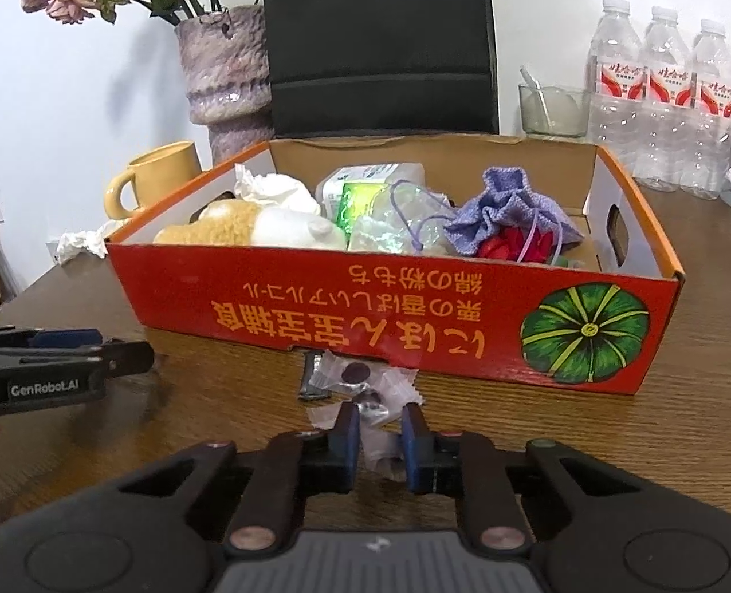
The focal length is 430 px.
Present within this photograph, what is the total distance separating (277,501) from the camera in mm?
65

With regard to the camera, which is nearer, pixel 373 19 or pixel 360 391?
pixel 360 391

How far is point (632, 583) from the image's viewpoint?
0.038 meters

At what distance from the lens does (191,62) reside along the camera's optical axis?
1.470ft

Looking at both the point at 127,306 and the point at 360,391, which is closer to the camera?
the point at 360,391

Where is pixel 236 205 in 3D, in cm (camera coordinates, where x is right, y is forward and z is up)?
(-9.3, 29.4, 6.6)

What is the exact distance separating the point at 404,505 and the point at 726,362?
0.208m

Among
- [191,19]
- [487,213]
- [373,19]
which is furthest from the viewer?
[191,19]

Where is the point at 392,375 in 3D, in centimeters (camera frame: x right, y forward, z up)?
(1.3, 20.8, -3.9)

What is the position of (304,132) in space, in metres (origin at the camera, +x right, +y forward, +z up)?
(-0.072, 0.472, 0.193)

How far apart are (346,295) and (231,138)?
413mm

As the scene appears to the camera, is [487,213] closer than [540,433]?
No

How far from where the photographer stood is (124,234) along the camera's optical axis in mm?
259

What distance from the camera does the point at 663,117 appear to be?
36.4 centimetres

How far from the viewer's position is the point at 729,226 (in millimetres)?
328

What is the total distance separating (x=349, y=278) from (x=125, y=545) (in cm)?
15.5

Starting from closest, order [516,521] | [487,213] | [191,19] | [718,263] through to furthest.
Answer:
[516,521] < [487,213] < [718,263] < [191,19]

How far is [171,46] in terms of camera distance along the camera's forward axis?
0.576 metres

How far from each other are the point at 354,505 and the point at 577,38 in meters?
0.529

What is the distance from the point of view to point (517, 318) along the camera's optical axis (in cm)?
17.6

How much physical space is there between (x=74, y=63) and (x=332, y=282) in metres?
0.908

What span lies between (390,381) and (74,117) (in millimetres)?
963

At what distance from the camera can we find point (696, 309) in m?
0.229
